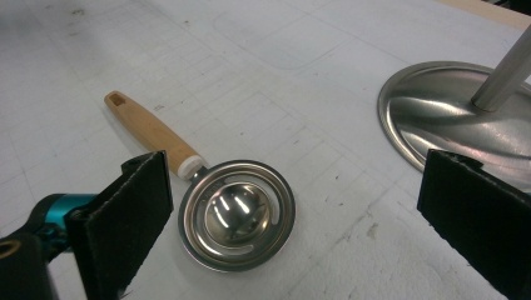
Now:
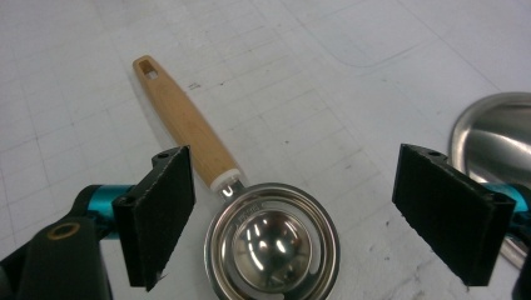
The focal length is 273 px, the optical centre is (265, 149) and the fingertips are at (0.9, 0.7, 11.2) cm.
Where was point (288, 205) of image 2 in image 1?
[247, 176]
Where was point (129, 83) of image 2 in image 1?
[103, 115]
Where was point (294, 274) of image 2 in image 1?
[258, 223]
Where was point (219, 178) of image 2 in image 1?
[183, 164]
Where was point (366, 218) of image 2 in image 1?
[317, 177]
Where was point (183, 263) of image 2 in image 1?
[161, 244]
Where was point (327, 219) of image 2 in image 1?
[281, 179]
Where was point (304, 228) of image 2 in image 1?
[263, 190]
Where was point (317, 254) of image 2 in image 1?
[276, 208]
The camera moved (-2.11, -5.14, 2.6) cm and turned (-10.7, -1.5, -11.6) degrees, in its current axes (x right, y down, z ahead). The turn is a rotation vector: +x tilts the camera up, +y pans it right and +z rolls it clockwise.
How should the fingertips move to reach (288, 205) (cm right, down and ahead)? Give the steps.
In image 1: (247, 176)
Lens distortion: small
Corrected for the turn = (247, 176) rotated by (10.7, 1.5, 11.6) degrees = (254, 122)
Shift in y = 122 - 205 = -83 px
Pixels from centre = 122 - 149 = -27 px
Depth = (focal length * move down - pixels from centre * move ahead) / shift = (273 * (-5.14) - (-27) * 2.6) / (-83) = (-1403.22 - (-70.2)) / (-83) = -1333.02 / (-83) = 16.1 cm
Right of the camera = (x - centre x) * depth / focal length = (288 - 265) * 16.1 / 273 = 1.4 cm
Down from the camera = (y - centre y) * depth / focal length = (205 - 149) * 16.1 / 273 = 3.3 cm
From the fingertips = (right, down, depth) - fingertips = (1.4, 3.3, 16.1) - (0.9, 0.7, 11.2) = (0.5, 2.6, 4.9) cm
Between the fingers? no
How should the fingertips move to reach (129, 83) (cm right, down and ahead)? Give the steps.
In image 1: (103, 115)
Lens distortion: small
Corrected for the turn = (103, 115) rotated by (10.7, 1.5, 11.6) degrees = (120, 29)
Shift in y = 29 - 83 = -54 px
Pixels from centre = 29 - 149 = -120 px
Depth = (focal length * move down - pixels from centre * move ahead) / shift = (273 * (-5.14) - (-120) * 2.6) / (-54) = (-1403.22 - (-312)) / (-54) = -1091.22 / (-54) = 20.2 cm
Right of the camera = (x - centre x) * depth / focal length = (129 - 265) * 20.2 / 273 = -10.1 cm
Down from the camera = (y - centre y) * depth / focal length = (83 - 149) * 20.2 / 273 = -4.9 cm
From the fingertips = (right, down, depth) - fingertips = (-10.1, -4.9, 20.2) - (0.9, 0.7, 11.2) = (-11.0, -5.6, 9.0) cm
Between the fingers? no
